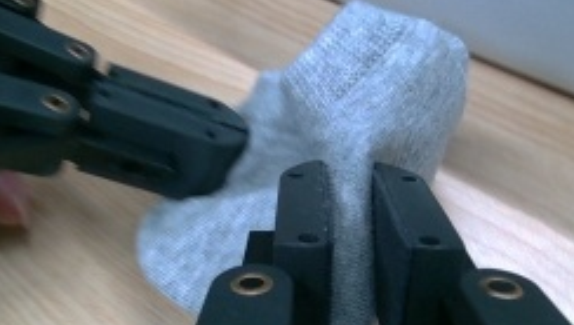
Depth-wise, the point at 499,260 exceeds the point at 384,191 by 4.7cm.
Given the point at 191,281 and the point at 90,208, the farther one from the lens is the point at 90,208.
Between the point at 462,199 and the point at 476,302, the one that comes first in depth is the point at 476,302.
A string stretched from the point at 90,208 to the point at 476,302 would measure 13.3cm.
